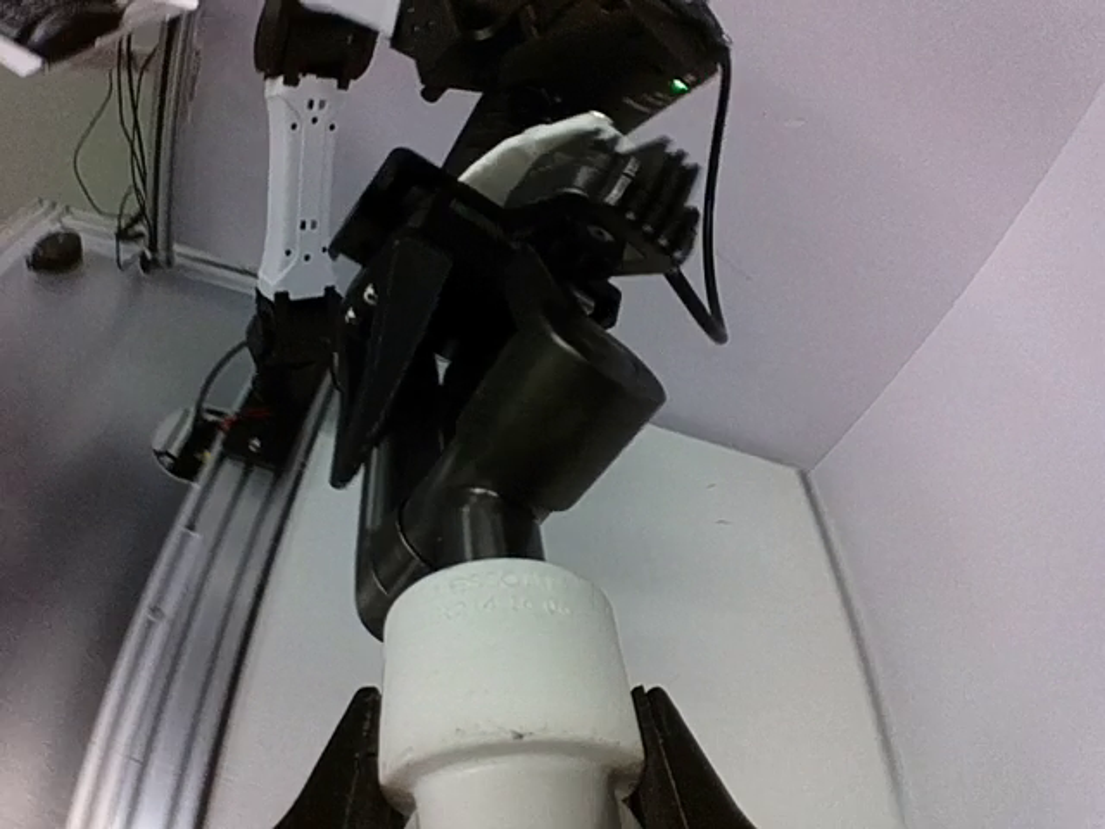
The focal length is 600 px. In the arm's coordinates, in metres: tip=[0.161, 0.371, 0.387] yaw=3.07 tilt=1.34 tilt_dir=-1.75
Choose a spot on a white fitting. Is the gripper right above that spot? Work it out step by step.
White fitting: at (508, 721)
Where the gripper would land: (552, 713)
Error right in the image ≈ -0.018 m
Error up in the image ≈ -0.011 m
Image right, in the arm's axes = (cos(yaw), sin(yaw)) = (cos(3.07), sin(3.07)) = (-0.997, 0.072)
Image up, in the arm's axes = (-sin(yaw), cos(yaw)) = (-0.072, -0.997)
Move = error right · image right + error up · image up = -0.018 · (-0.997, 0.072) + (-0.011) · (-0.072, -0.997) = (0.019, 0.010) m
Goal = tip + move = (0.161, 0.371) + (0.019, 0.010) = (0.180, 0.381) m
Distance to move = √(0.019² + 0.010²) = 0.021 m
Lined up (within 0.02 m)? 0.021 ≥ 0.02, so no
